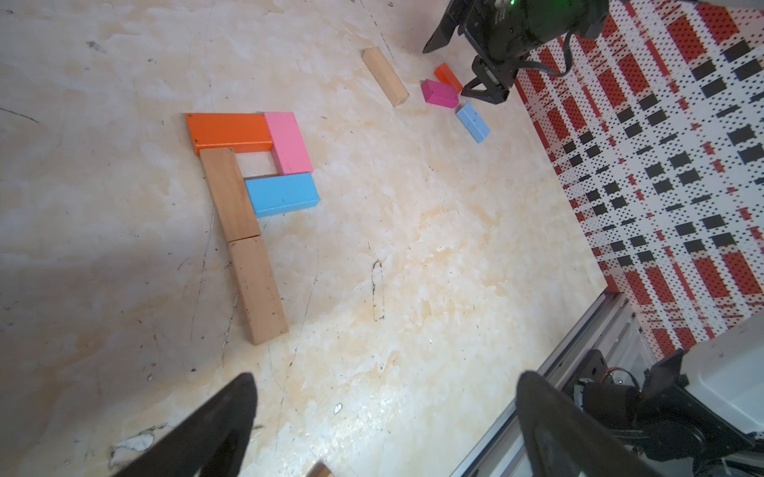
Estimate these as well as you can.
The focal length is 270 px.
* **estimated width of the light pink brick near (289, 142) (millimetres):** 30
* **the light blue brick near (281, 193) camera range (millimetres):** 234
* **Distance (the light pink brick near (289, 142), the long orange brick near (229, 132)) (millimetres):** 49
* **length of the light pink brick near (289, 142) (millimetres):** 61
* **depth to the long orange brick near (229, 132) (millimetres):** 226
